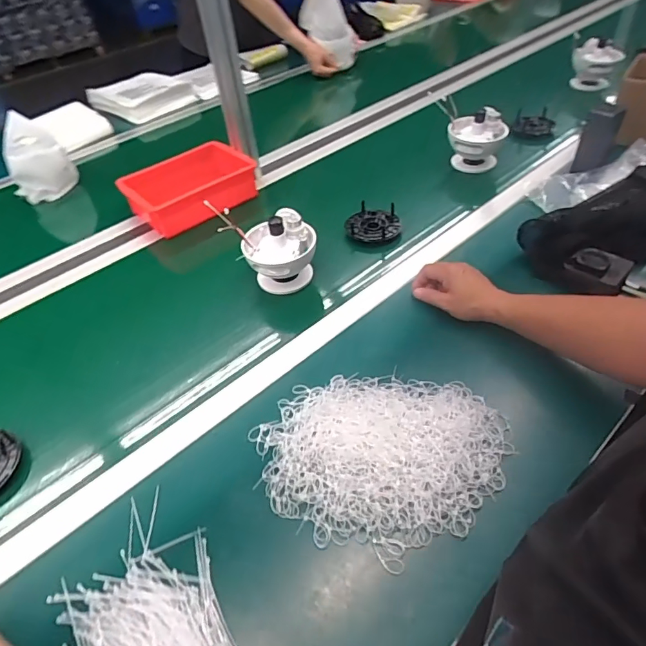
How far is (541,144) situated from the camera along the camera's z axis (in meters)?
1.075

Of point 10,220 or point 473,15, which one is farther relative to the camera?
point 473,15

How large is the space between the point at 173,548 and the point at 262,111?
1.478 metres

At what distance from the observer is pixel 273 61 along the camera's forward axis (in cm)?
168.8

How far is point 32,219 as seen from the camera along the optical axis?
3.775 ft

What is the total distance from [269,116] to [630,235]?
1.264 metres

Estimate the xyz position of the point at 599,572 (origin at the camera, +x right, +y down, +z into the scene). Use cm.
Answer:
(14.3, 12.9, 23.9)

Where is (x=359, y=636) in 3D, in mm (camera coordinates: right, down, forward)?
(33, 284, 419)

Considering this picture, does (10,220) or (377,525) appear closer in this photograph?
(377,525)

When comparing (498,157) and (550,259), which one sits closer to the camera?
(550,259)

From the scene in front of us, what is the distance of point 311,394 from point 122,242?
0.546 metres

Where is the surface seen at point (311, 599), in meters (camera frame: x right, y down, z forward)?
(-0.012, 0.267, 0.446)

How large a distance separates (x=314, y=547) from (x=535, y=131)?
1.054 metres

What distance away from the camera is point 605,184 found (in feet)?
2.716

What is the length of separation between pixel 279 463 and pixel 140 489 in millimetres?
163

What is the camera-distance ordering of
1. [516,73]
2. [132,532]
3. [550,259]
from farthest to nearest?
1. [516,73]
2. [550,259]
3. [132,532]

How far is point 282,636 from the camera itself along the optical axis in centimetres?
42.4

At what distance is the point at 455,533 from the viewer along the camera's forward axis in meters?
0.476

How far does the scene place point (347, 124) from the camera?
1.240 meters

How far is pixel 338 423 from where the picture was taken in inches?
21.41

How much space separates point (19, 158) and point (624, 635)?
4.030ft

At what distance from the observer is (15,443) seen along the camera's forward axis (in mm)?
588

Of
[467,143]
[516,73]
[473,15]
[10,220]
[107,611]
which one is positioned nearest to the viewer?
[107,611]
